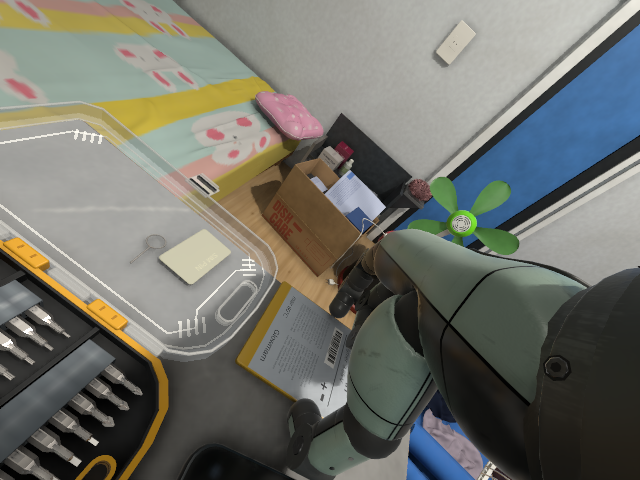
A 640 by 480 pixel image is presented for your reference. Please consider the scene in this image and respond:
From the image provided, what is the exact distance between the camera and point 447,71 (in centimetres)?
105.1

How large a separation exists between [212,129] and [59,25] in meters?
0.442

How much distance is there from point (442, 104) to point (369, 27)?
416 millimetres

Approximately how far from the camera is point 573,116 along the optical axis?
3.204ft

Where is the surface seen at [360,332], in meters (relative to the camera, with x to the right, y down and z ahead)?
(0.014, 0.033, 0.096)

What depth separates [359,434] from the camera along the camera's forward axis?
9.4 cm

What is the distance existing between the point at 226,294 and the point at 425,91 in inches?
48.74

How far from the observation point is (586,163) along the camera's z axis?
1030 mm

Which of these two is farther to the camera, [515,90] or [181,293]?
[515,90]

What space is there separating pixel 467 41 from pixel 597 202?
818 mm

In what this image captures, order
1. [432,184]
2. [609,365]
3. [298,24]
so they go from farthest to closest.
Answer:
[298,24]
[432,184]
[609,365]

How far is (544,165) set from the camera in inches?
42.46

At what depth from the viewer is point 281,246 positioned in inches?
43.42

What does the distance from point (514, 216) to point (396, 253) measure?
54.10 inches

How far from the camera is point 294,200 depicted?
40.26 inches

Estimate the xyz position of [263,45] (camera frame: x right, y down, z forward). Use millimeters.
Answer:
(-256, -881, 1234)

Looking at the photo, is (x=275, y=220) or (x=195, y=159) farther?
(x=275, y=220)

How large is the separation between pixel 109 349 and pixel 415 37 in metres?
1.308

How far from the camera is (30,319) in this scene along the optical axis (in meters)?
0.105

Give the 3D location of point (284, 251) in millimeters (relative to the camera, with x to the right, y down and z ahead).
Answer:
(-143, 46, 1096)

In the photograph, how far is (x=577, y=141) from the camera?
39.65 inches

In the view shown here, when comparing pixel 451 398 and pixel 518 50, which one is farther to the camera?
pixel 518 50

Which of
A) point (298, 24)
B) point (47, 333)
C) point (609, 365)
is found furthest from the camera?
point (298, 24)
